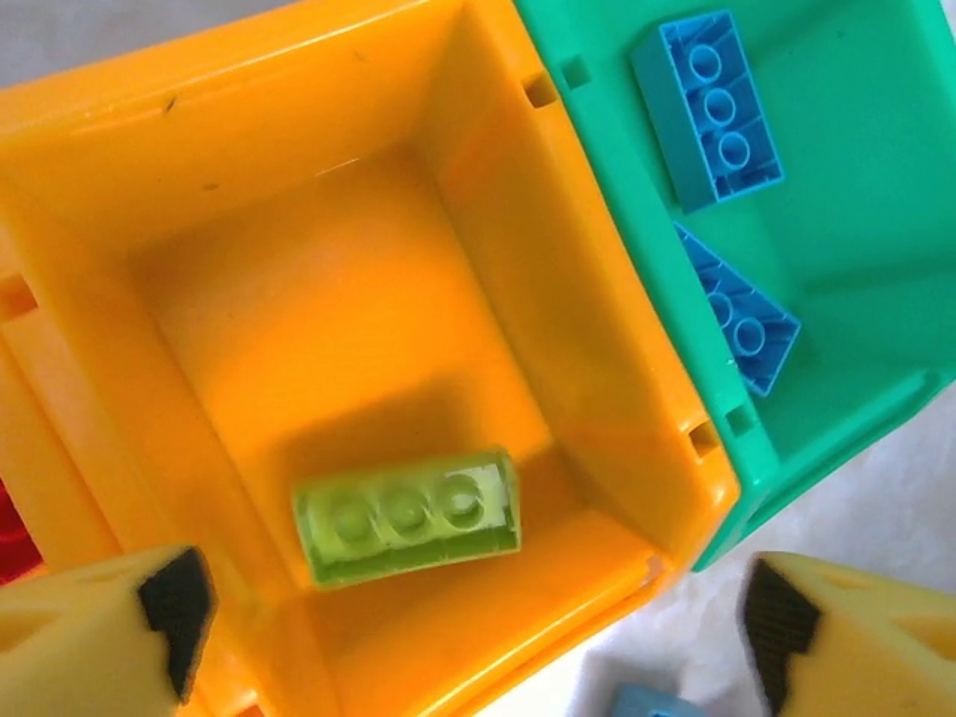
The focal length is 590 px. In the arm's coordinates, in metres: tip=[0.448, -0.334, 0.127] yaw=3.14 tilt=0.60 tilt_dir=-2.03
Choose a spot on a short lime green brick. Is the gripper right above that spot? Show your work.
Short lime green brick: at (407, 516)
Spot straight below the gripper: (400, 510)
Error right in the image ≈ 0.001 m
Error up in the image ≈ -0.002 m
Image right, in the arm's axes = (cos(yaw), sin(yaw)) = (cos(3.14), sin(3.14)) = (-1.000, 0.002)
Image up, in the arm's axes = (-sin(yaw), cos(yaw)) = (-0.002, -1.000)
Move = error right × image right + error up × image up = 0.001 × (-1.000, 0.002) + (-0.002) × (-0.002, -1.000) = (-0.001, 0.002) m
New position = tip + move = (0.448, -0.334) + (-0.001, 0.002) = (0.447, -0.332) m
Distance to move = √((-0.001)² + 0.002²) = 0.002 m
Lined up (within 0.02 m)? 0.002 < 0.02, so yes
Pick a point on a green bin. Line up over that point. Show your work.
Green bin: at (852, 284)
Spot straight below the gripper: (400, 510)
Error right in the image ≈ 0.168 m
Error up in the image ≈ 0.073 m
Image right, in the arm's axes = (cos(yaw), sin(yaw)) = (cos(3.14), sin(3.14)) = (-1.000, 0.002)
Image up, in the arm's axes = (-sin(yaw), cos(yaw)) = (-0.002, -1.000)
Move = error right × image right + error up × image up = 0.168 × (-1.000, 0.002) + 0.073 × (-0.002, -1.000) = (-0.168, -0.073) m
New position = tip + move = (0.448, -0.334) + (-0.168, -0.073) = (0.280, -0.407) m
Distance to move = √((-0.168)² + (-0.073)²) = 0.183 m
Lined up already (within 0.02 m)? 0.183 ≥ 0.02, so no
